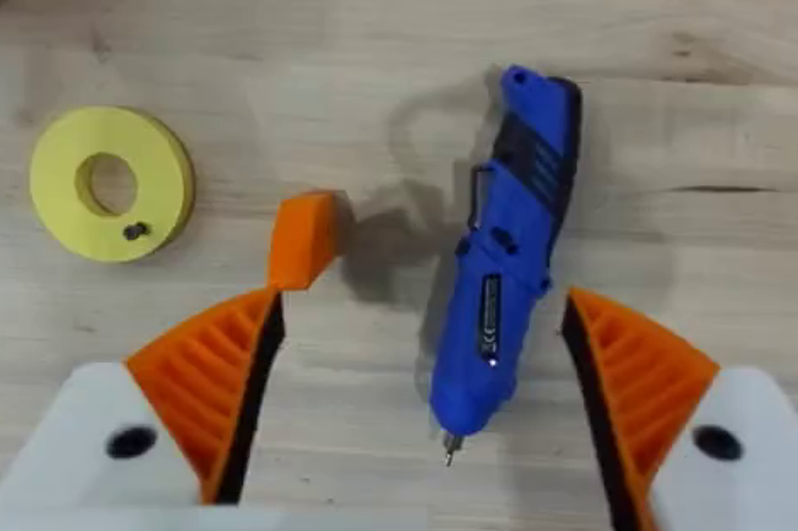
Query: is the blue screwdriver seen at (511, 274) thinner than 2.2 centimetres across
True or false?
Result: false
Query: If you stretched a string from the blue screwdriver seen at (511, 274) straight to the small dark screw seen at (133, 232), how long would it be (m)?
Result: 0.214 metres
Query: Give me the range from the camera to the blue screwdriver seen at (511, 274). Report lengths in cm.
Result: 33.2 centimetres
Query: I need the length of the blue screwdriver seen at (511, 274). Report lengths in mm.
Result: 201 millimetres
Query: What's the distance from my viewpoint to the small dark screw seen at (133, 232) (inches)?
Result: 13.9 inches
